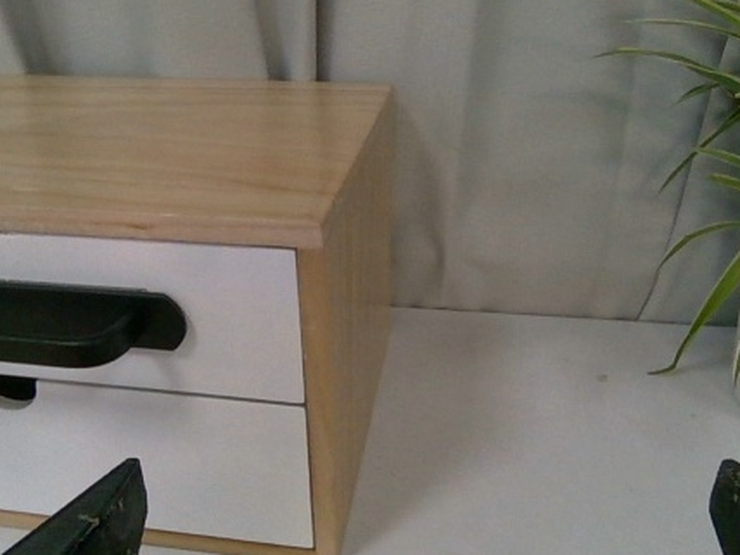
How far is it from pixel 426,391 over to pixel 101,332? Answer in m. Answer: ~0.291 metres
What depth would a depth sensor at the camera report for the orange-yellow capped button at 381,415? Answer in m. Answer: not in this picture
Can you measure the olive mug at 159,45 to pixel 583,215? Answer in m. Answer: no olive mug visible
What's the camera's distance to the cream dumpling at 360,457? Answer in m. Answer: not in the image
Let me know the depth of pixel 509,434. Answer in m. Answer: ~0.480 metres
